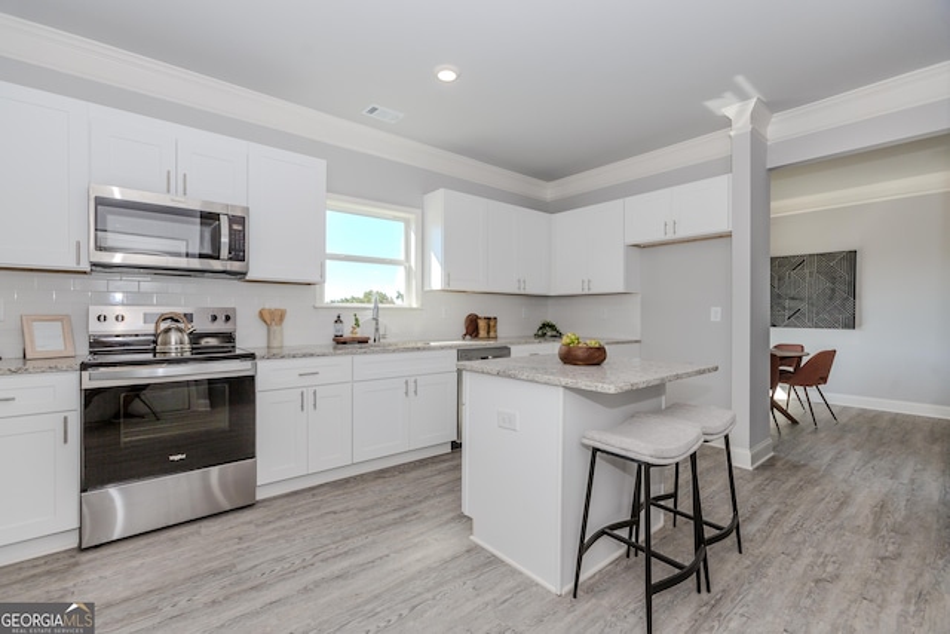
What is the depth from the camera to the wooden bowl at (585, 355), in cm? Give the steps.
Edges: (558, 355), (607, 356)
Actual span across the view ≈ 23.7 cm
Apparent span = √((607 − 558)² + (356 − 355)²) = 49 px
Focal length ≈ 460 px
Depth = focal length × actual span ÷ apparent span = 460 × 23.7 ÷ 49 = 222.5 cm
